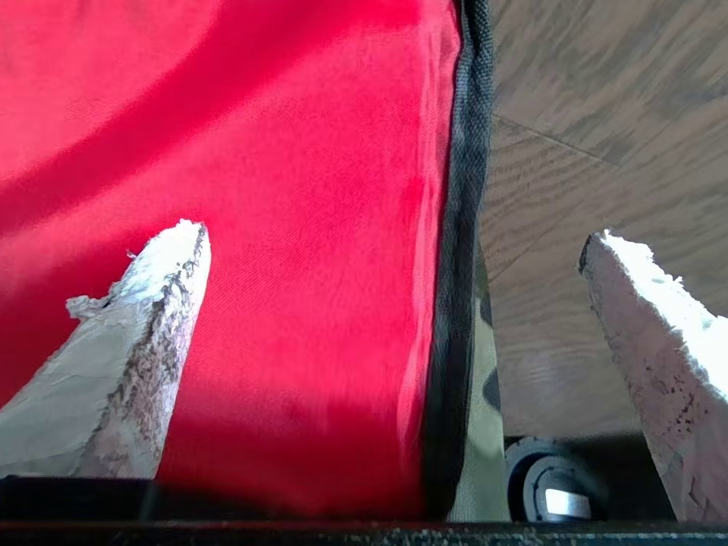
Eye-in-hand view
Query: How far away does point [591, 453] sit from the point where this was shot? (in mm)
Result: Maybe 516 mm.
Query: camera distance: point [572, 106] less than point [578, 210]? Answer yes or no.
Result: Yes
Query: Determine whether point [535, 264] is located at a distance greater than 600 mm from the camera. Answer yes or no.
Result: No
